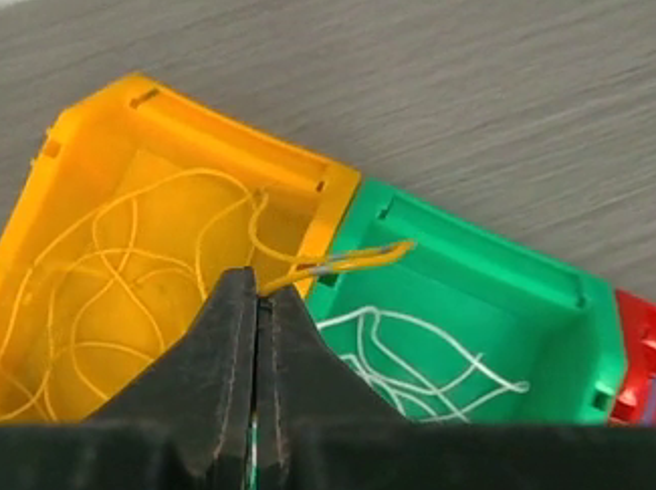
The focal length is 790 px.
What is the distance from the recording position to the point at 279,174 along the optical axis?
34.6 centimetres

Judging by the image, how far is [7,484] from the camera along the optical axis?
0.108 feet

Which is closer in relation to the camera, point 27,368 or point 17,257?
point 17,257

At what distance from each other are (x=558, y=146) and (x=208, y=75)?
7.12 inches

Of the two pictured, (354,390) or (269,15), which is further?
(269,15)

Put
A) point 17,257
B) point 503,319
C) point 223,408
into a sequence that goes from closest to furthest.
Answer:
point 223,408
point 17,257
point 503,319

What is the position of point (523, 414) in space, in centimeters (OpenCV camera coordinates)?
(8.5, 7.4, 35.8)

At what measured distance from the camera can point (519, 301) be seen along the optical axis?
0.361m

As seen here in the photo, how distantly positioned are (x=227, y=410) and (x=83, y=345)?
0.994 feet

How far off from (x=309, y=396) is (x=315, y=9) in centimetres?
34.8

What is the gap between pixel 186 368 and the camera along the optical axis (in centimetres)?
9.8

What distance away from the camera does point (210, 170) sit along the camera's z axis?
364 mm

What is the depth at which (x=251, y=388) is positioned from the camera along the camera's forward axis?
0.094m

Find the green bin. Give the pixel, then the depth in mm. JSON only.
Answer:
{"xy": [531, 293], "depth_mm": 347}

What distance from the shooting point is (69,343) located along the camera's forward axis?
1.203ft

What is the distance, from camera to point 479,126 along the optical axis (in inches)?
15.93

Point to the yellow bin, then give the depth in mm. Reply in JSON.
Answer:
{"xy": [231, 142], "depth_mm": 349}

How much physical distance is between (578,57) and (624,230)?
0.305 feet

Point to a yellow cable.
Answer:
(360, 255)

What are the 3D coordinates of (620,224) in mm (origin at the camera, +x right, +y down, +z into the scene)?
(144, -10, 402)
